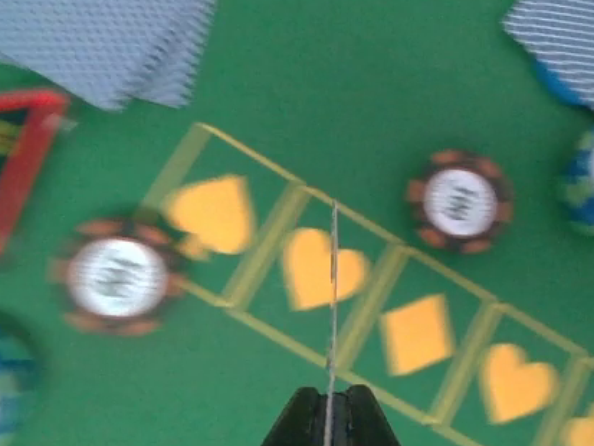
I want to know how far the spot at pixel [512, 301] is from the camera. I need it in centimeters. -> It's 22.5 cm away.
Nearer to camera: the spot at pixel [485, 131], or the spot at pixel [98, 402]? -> The spot at pixel [98, 402] is closer to the camera.
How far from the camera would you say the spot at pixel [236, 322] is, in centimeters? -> Close to 21.0 cm.
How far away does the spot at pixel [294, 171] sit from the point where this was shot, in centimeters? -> The spot at pixel [294, 171] sits about 22.0 cm away.
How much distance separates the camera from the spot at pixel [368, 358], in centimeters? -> I'd estimate 21.5 cm.
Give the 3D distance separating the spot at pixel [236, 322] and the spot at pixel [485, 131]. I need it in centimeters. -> Estimated: 12.9 cm.
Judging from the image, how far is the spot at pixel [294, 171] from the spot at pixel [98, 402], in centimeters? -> Best guess: 10.9 cm.
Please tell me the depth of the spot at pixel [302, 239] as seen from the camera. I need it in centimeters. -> About 21.7 cm from the camera.
